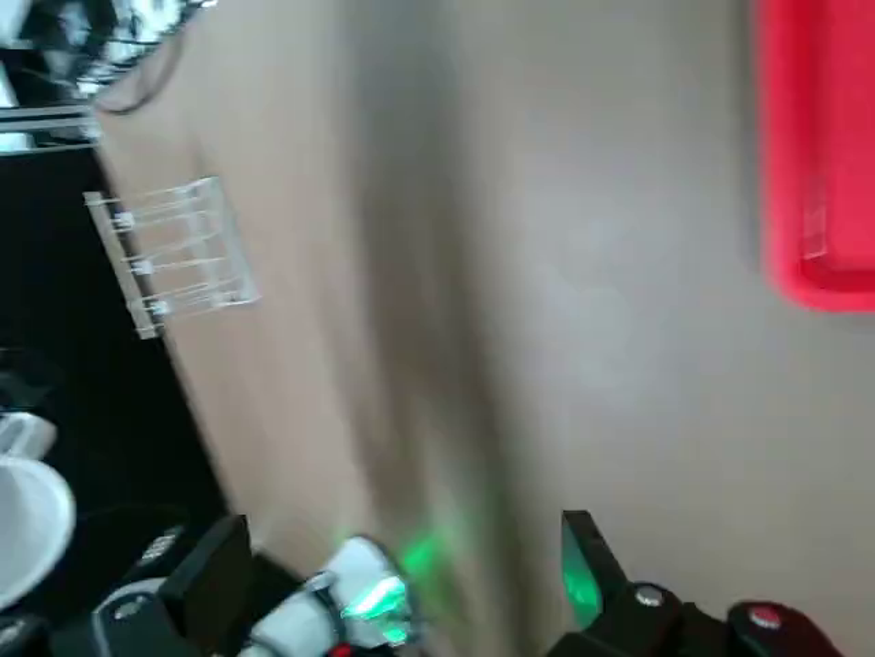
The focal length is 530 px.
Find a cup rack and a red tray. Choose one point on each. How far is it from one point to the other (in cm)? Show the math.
Cup rack: at (171, 242), depth ≈ 112.7 cm
Red tray: at (815, 41), depth ≈ 34.4 cm
Offset in the image plane ≈ 81.9 cm
Depth offset = 112.7 - 34.4 = 78.3 cm
Distance = √(offset in the image plane² + depth offset²) = √(81.9² + 78.3²) = 113.3 cm
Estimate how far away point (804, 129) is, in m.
0.358
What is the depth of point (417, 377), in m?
0.744
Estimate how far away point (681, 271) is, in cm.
45.8
